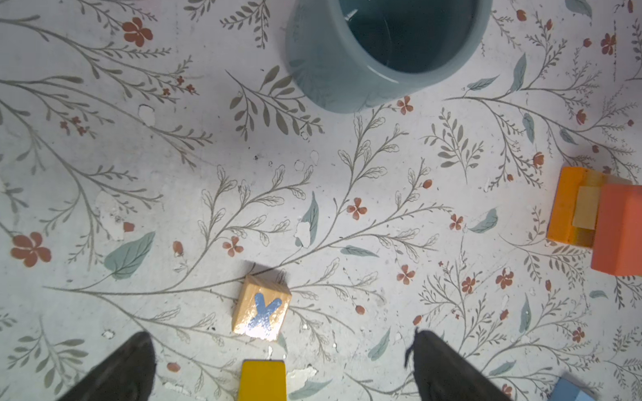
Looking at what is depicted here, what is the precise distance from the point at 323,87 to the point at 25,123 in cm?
16.0

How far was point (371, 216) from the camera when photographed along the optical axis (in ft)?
0.66

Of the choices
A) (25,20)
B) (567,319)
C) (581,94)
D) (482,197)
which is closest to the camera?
(25,20)

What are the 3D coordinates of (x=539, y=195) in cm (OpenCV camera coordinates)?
(17.7, -0.4, 25.2)

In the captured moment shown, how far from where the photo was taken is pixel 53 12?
4.95 inches

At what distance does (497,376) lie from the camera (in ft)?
0.86

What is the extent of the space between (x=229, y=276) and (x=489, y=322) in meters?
0.22

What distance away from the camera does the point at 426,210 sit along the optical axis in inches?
8.56

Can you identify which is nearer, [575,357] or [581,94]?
[581,94]

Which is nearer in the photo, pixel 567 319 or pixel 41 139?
pixel 41 139

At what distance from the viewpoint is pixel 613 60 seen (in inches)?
10.27

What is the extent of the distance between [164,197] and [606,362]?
41.6 cm

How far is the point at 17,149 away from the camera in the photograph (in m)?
0.13

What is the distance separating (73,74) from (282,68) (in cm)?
11.6

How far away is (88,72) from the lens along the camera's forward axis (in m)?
0.13

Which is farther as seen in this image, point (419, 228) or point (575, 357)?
point (575, 357)

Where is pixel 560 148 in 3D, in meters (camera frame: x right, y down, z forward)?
(0.195, -0.041, 0.254)

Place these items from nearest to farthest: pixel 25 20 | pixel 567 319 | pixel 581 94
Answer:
1. pixel 25 20
2. pixel 581 94
3. pixel 567 319

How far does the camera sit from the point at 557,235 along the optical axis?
25.3 cm

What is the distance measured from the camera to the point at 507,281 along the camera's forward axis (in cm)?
25.2

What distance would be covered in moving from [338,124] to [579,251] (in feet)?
0.81

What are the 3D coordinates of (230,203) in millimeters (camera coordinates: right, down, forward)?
(-58, 2, 168)

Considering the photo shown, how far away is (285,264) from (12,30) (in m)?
0.19
